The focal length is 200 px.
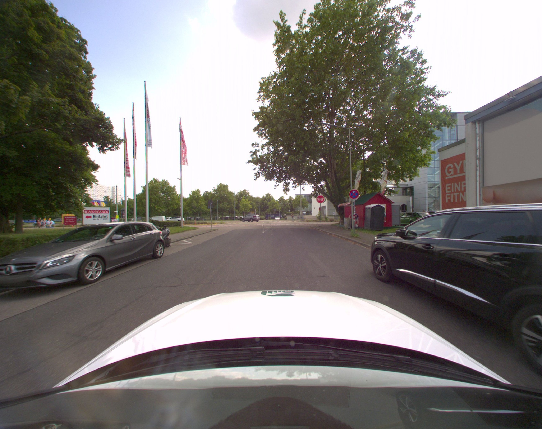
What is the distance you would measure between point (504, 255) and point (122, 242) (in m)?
7.78

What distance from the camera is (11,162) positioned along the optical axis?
15.8 meters

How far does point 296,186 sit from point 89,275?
26.6 metres

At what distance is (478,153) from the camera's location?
11695mm

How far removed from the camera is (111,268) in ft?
17.9

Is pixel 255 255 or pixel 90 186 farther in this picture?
pixel 90 186

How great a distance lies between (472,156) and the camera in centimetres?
1186

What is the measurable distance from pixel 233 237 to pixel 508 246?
12467 millimetres

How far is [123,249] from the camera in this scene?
5.89 meters

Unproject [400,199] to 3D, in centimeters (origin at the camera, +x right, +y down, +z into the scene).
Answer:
(3759, -394, 6073)

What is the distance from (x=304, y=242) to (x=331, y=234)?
16.7 feet

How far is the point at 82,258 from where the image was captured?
469 centimetres

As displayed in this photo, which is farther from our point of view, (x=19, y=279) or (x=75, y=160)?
(x=75, y=160)

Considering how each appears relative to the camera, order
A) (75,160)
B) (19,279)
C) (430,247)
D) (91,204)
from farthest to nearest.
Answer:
(91,204), (75,160), (19,279), (430,247)

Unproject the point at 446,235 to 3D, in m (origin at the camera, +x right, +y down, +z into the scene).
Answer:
(2.62, 0.34, 3.11)

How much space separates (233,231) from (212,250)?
405 inches

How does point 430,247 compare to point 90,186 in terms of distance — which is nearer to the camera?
point 430,247

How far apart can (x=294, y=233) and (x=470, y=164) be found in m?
11.5

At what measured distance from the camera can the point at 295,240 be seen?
11355 millimetres

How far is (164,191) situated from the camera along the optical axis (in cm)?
7406

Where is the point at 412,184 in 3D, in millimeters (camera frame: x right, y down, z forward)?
(40350, -8246, 59374)

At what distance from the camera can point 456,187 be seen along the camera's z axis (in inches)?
603

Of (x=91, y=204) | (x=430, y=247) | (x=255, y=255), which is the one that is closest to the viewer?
(x=430, y=247)
